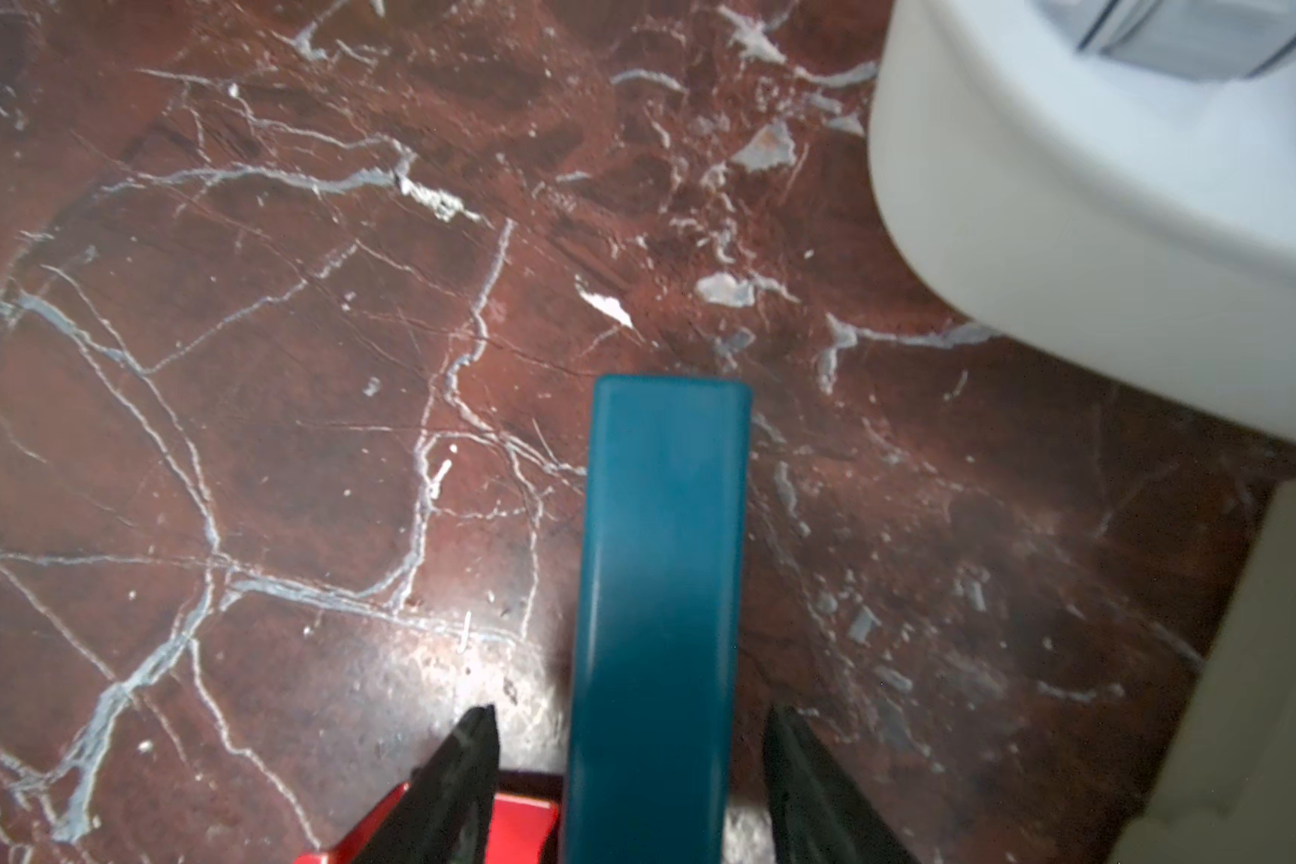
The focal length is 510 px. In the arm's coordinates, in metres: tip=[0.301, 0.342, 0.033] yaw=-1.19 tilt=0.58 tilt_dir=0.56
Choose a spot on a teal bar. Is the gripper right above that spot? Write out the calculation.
Teal bar: at (647, 783)
Spot straight below the gripper: (631, 734)
Error right in the image ≈ 0.005 m
Error up in the image ≈ -0.002 m
Image right, in the arm's axes = (cos(yaw), sin(yaw)) = (cos(-1.19), sin(-1.19)) = (0.372, -0.928)
Image up, in the arm's axes = (-sin(yaw), cos(yaw)) = (0.928, 0.372)
Move = error right * image right + error up * image up = 0.005 * (0.372, -0.928) + (-0.002) * (0.928, 0.372) = (0.000, -0.005) m
New position = tip + move = (0.301, 0.342) + (0.000, -0.005) = (0.301, 0.337) m
Distance to move = sqrt(0.000^2 + (-0.005)^2) = 0.005 m
Lined up (within 0.02 m)? 0.005 < 0.02, so yes
